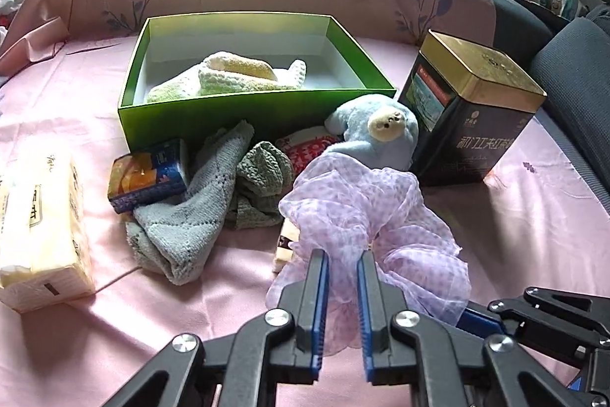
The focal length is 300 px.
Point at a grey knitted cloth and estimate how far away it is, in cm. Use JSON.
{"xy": [264, 175], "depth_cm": 22.6}
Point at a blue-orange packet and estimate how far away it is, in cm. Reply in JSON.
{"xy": [143, 178], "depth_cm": 19.9}
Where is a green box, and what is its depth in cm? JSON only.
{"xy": [173, 43], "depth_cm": 33.1}
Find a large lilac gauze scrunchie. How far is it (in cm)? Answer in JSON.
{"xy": [344, 206], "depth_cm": 12.8}
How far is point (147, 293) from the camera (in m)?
0.17
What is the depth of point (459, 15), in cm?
61.6
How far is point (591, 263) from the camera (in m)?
0.34
